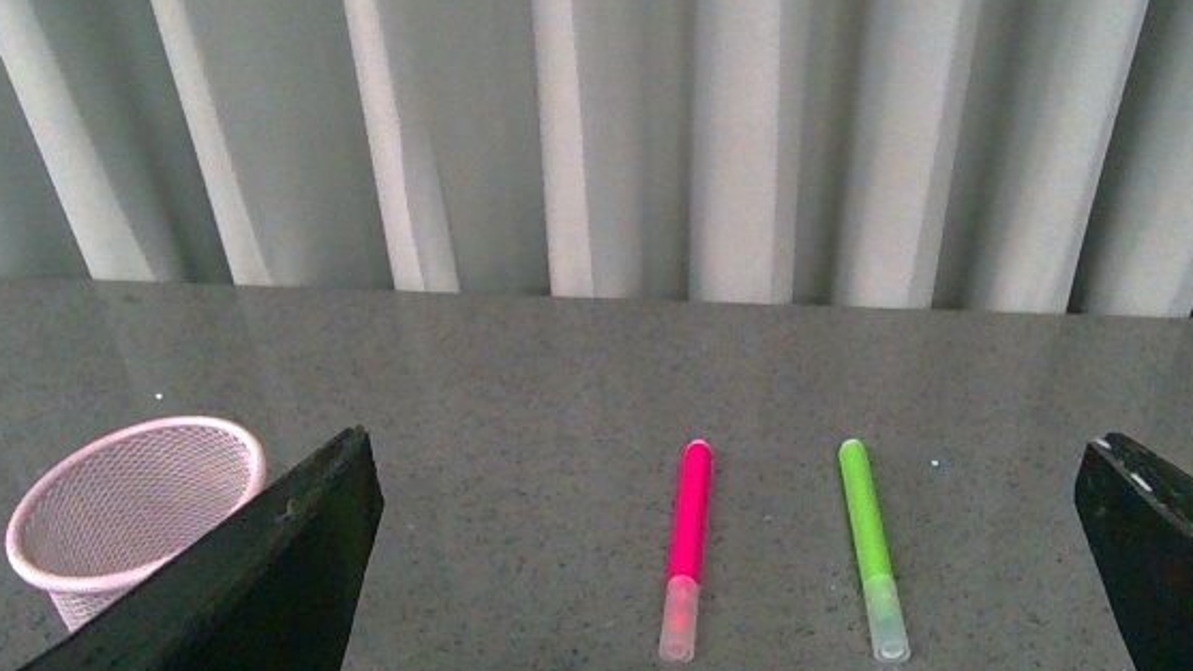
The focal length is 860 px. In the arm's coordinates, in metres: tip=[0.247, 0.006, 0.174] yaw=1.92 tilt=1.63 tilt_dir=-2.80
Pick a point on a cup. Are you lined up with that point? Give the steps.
Cup: pixel (131, 515)
Spot straight below the gripper: below the picture
Error right in the picture ≈ -0.230 m
Error up in the picture ≈ 0.192 m
Picture right, in the arm's axes = (cos(yaw), sin(yaw)) = (cos(1.92), sin(1.92)) = (-0.342, 0.940)
Picture up, in the arm's axes = (-sin(yaw), cos(yaw)) = (-0.940, -0.342)
Move = error right × picture right + error up × picture up = -0.230 × (-0.342, 0.940) + 0.192 × (-0.940, -0.342) = (-0.102, -0.282) m
Goal = tip + move = (0.247, 0.006) + (-0.102, -0.282) = (0.145, -0.276) m
Length of the move = √((-0.102)² + (-0.282)²) = 0.300 m
Lined up (within 0.02 m)? 0.300 ≥ 0.02, so no
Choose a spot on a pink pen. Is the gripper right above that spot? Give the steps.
Pink pen: pixel (686, 545)
Spot straight below the gripper: below the picture
Error right in the picture ≈ 0.006 m
Error up in the picture ≈ 0.234 m
Picture right, in the arm's axes = (cos(yaw), sin(yaw)) = (cos(1.92), sin(1.92)) = (-0.342, 0.940)
Picture up, in the arm's axes = (-sin(yaw), cos(yaw)) = (-0.940, -0.342)
Move = error right × picture right + error up × picture up = 0.006 × (-0.342, 0.940) + 0.234 × (-0.940, -0.342) = (-0.222, -0.074) m
Goal = tip + move = (0.247, 0.006) + (-0.222, -0.074) = (0.025, -0.068) m
Length of the move = √((-0.222)² + (-0.074)²) = 0.234 m
Lined up (within 0.02 m)? 0.234 ≥ 0.02, so no
